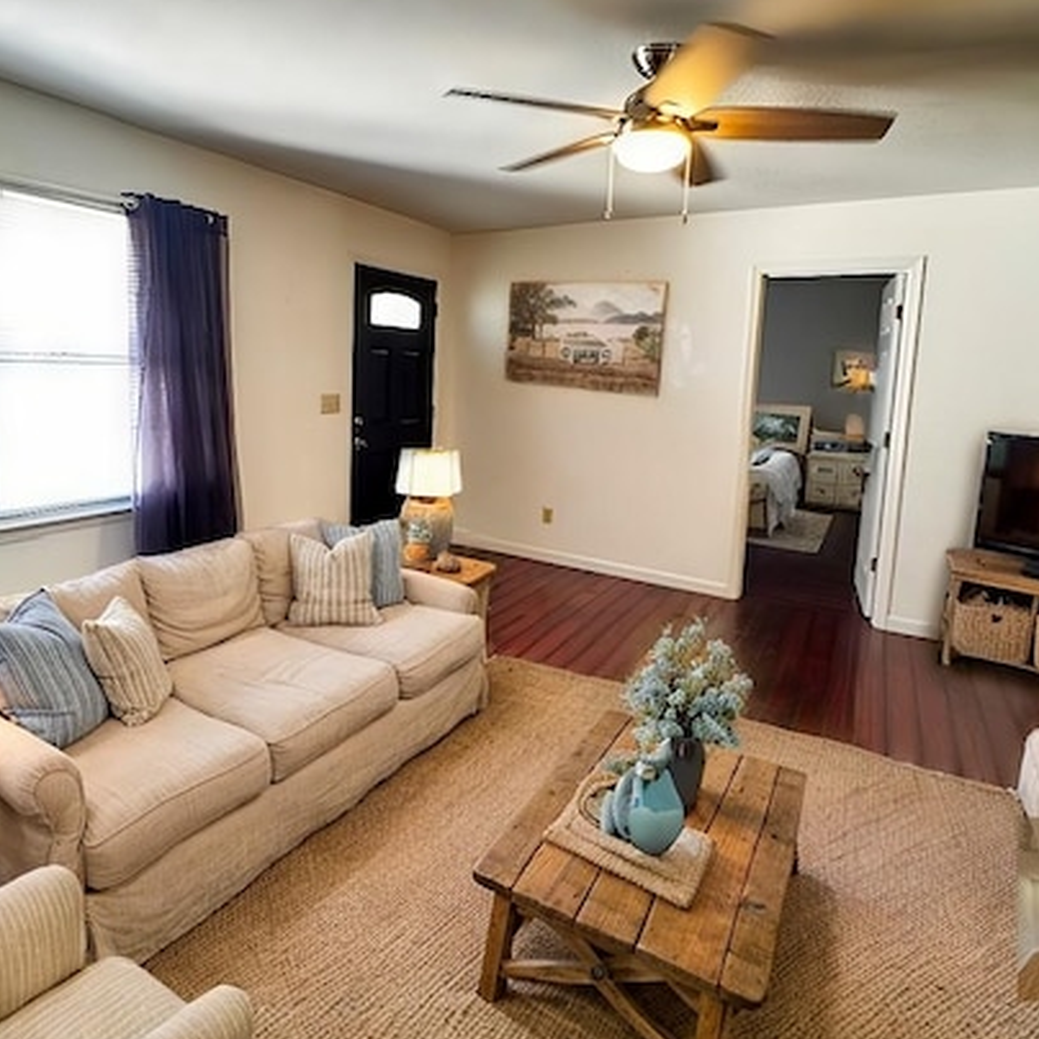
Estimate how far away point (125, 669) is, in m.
2.119
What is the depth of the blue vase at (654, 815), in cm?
162.8
